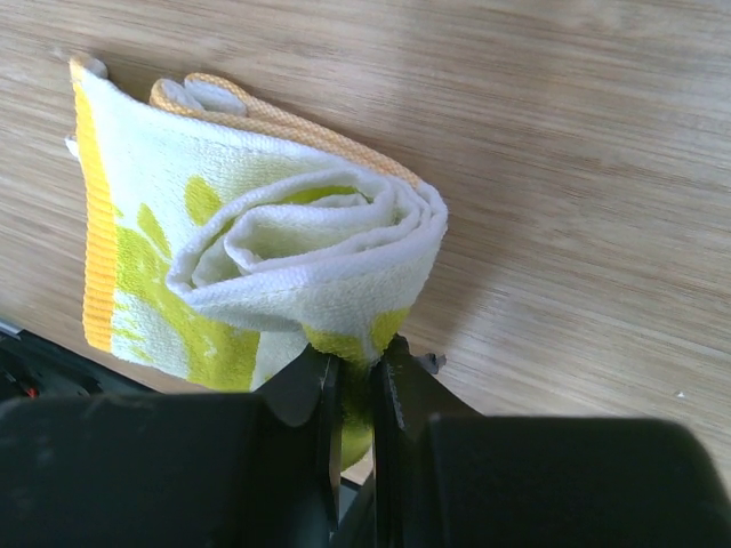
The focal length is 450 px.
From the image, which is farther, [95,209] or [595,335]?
[95,209]

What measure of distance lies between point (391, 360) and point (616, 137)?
72mm

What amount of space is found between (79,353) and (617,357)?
32.2cm

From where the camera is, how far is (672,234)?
0.11 meters

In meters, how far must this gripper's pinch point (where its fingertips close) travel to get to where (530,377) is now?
0.06

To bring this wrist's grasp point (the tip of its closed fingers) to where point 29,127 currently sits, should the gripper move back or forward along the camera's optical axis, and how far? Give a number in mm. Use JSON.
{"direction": "forward", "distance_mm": 30}

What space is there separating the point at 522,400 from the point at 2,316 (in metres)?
0.36

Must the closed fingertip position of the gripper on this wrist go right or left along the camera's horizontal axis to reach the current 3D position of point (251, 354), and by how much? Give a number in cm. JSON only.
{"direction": "left", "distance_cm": 4.2}

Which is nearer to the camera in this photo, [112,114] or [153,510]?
[153,510]

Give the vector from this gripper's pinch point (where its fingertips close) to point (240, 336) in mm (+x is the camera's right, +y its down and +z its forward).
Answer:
(-46, 6, 23)

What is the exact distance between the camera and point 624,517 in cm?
2.9

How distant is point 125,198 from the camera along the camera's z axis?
157 mm

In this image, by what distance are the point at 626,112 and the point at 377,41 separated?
59mm

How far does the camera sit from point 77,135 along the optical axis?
153 millimetres

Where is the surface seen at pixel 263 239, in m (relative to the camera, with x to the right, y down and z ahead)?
(-0.027, -0.009, 0.116)

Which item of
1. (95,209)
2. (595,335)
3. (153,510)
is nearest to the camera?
(153,510)

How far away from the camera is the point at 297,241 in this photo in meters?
0.11

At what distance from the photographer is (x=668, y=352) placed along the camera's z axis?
12.6 centimetres

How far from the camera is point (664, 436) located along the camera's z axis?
0.03 m

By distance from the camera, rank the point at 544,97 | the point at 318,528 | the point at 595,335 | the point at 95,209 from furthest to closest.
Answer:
the point at 95,209
the point at 595,335
the point at 544,97
the point at 318,528

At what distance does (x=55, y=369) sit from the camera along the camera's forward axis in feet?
1.04

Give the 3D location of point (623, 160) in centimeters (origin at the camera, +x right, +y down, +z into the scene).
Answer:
(5.9, -2.6, 10.2)

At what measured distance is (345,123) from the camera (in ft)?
0.41

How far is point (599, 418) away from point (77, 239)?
0.24 m

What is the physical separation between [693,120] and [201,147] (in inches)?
4.77

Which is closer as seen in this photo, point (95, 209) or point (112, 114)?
point (112, 114)

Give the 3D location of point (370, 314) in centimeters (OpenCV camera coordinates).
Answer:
(0.1, 1.0, 10.5)
